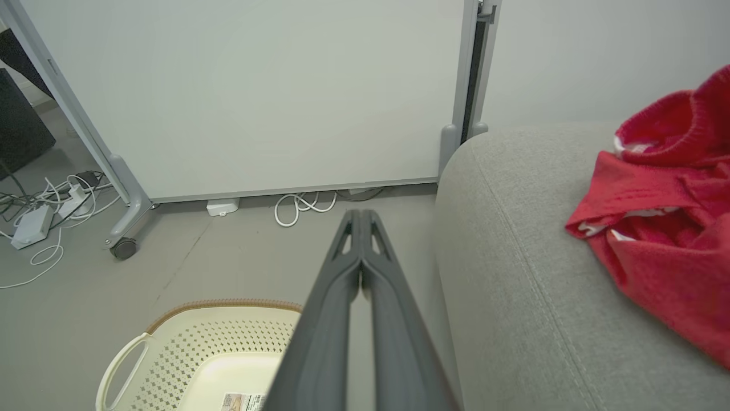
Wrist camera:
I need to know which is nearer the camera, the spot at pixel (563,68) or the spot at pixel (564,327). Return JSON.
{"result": "spot at pixel (564,327)"}
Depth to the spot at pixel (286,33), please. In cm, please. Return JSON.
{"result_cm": 59.8}
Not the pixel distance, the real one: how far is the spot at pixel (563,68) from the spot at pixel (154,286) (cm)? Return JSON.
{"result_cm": 114.0}
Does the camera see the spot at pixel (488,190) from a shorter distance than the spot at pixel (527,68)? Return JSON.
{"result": true}
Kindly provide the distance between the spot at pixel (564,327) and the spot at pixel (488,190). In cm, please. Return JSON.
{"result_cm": 18.4}
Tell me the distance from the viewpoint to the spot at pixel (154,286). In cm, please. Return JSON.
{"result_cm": 70.0}
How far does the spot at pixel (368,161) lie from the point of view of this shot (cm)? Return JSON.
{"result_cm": 80.0}
